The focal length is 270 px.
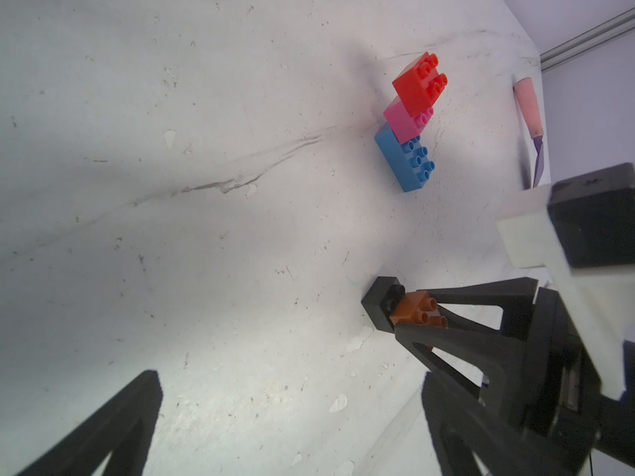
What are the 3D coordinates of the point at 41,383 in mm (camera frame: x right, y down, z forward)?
(-119, 59, 106)

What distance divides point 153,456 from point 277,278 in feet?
0.35

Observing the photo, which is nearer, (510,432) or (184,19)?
(510,432)

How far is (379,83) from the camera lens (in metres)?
0.27

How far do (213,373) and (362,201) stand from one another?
170mm

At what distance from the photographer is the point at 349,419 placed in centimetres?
21.0

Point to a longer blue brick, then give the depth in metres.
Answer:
(407,163), 0.258 metres

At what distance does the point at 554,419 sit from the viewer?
0.492 feet

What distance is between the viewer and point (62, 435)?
10.9cm

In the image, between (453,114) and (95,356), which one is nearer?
(95,356)

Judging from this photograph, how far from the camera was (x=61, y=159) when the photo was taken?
11.6 centimetres

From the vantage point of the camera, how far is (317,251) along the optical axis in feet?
0.67

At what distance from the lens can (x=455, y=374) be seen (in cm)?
20.5

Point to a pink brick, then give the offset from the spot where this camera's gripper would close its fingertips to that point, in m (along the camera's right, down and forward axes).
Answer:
(403, 123), offset (0.081, -0.141, 0.140)

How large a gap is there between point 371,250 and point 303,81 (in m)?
0.14

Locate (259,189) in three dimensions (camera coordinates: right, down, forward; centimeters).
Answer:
(-4.0, -3.1, 17.9)

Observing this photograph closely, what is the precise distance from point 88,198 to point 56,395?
0.08 m

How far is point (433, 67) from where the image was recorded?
0.21 m

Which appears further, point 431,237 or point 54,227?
point 431,237
